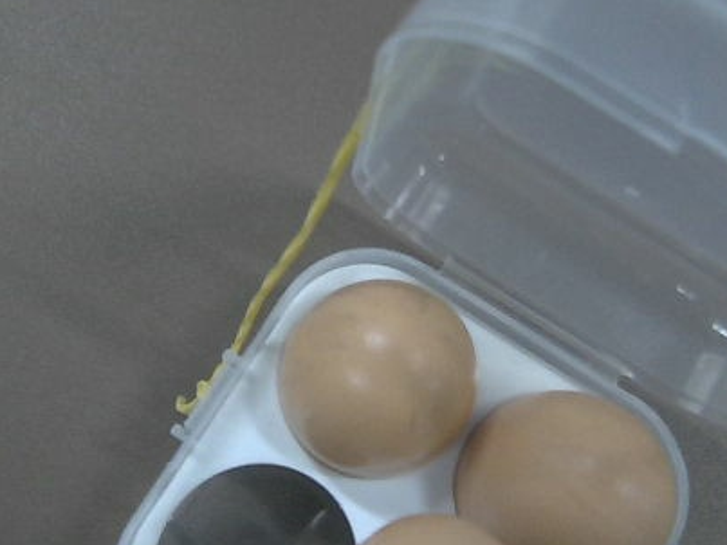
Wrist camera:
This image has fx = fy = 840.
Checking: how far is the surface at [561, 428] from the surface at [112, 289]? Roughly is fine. 0.12 m
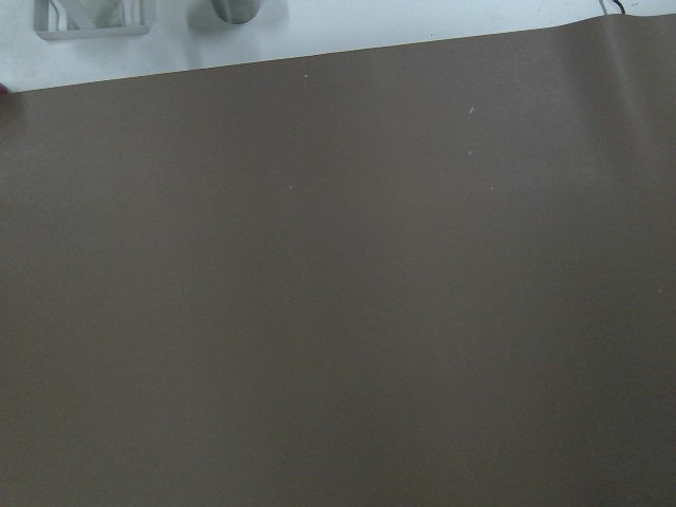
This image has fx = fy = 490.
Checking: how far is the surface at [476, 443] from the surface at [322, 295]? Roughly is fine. 0.19 m
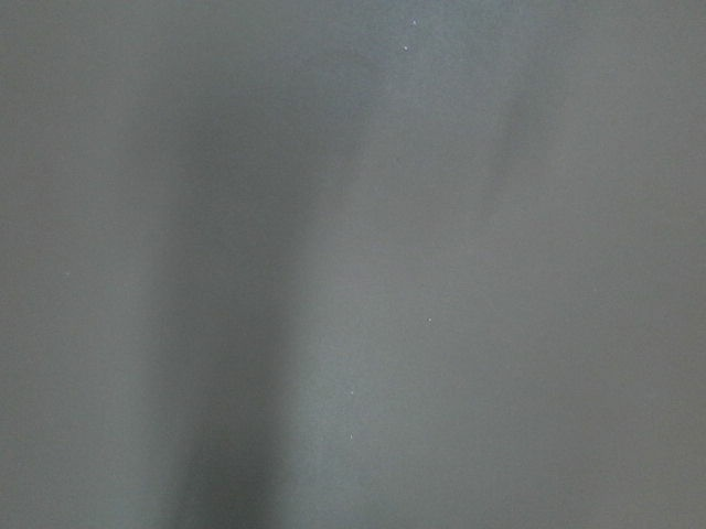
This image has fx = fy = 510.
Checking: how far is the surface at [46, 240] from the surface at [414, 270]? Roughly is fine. 0.25 m
